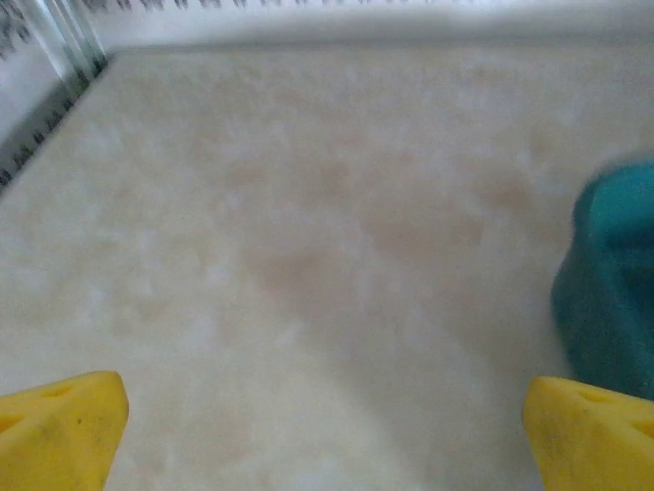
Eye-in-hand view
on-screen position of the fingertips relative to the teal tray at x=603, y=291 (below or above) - Below.
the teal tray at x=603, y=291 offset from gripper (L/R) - Right: 96 mm.
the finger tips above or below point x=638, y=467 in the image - Above.
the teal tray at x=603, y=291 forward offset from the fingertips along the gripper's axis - 48 mm.
